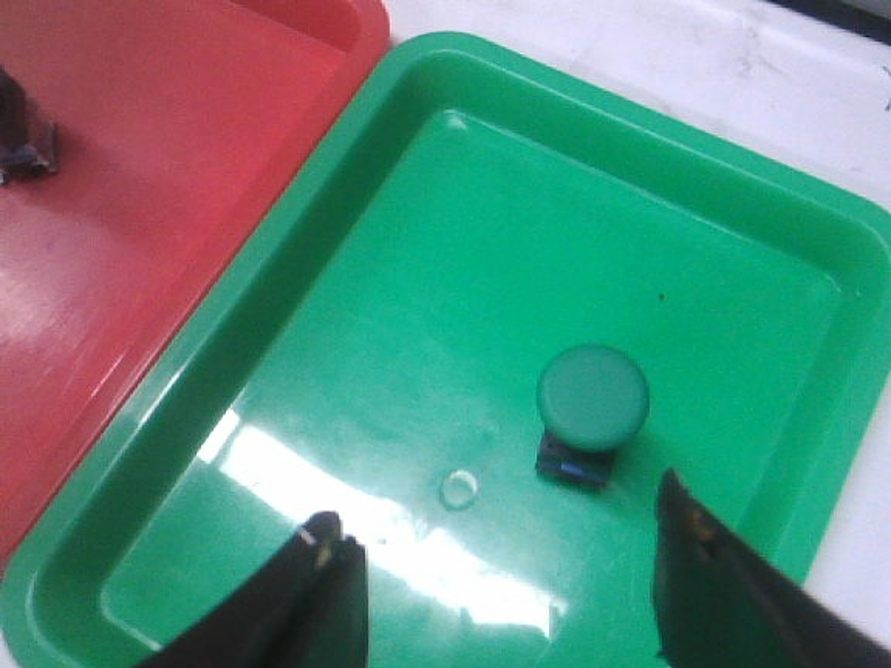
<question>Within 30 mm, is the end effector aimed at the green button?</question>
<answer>No.</answer>
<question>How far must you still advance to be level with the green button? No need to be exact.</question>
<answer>136 mm.</answer>
